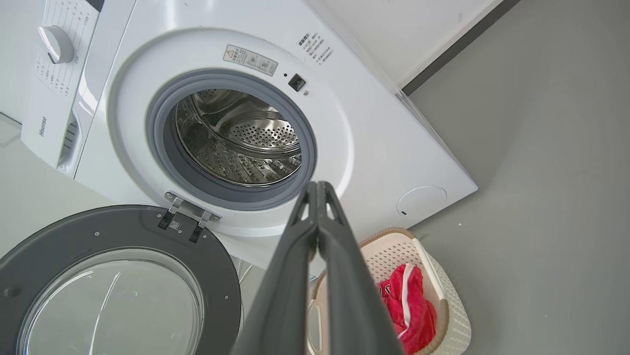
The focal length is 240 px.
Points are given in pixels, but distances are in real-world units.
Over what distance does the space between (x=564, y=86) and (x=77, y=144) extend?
1067mm

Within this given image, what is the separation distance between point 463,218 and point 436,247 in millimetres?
94

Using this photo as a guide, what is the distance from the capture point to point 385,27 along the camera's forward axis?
0.84m

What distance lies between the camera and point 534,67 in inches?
24.48

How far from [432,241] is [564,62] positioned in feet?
1.79

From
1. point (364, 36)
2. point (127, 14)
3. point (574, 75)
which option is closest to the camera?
point (127, 14)

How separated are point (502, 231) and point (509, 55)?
559mm

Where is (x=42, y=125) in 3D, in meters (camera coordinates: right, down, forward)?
(-0.533, -0.097, 0.452)

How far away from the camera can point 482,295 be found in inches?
18.15

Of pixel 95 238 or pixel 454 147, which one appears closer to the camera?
pixel 95 238

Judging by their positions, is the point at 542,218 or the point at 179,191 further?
the point at 179,191

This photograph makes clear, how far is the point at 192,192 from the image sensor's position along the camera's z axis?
1.895 feet

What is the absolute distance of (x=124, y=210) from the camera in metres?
0.51

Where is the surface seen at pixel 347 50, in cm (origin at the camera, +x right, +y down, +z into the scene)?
(5.0, -18.5, 35.8)

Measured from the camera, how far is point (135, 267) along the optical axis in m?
0.48

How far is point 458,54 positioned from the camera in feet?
2.92

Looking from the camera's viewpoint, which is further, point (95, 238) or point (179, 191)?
point (179, 191)

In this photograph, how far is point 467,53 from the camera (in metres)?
0.86

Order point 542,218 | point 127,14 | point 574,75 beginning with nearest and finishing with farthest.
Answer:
1. point 127,14
2. point 542,218
3. point 574,75

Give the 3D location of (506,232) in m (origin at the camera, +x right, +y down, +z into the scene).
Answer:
(0.394, 0.117, 0.484)

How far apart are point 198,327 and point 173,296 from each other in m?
0.09

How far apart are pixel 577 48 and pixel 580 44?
10 mm

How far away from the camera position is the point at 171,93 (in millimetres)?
422
